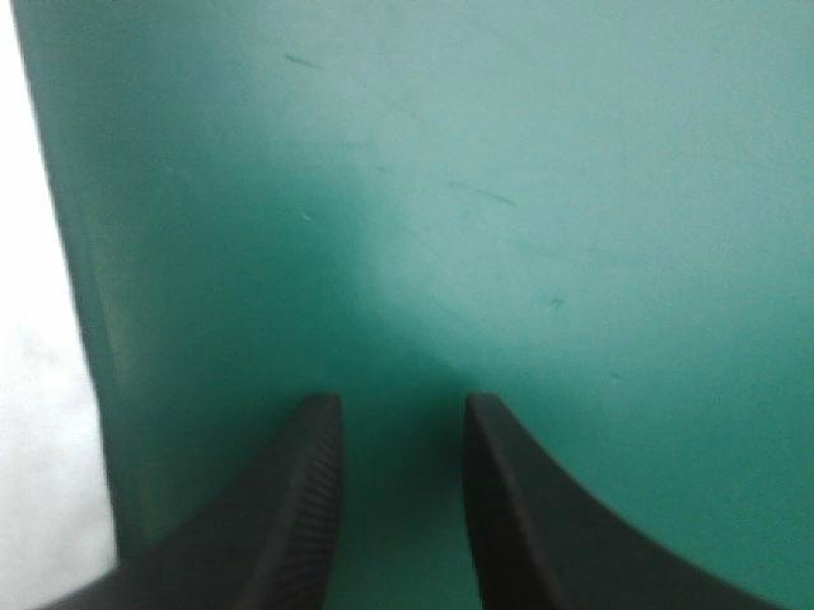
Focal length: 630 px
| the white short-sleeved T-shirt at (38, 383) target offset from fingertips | left by 67 mm, then up by 13 mm, then back by 1 mm |
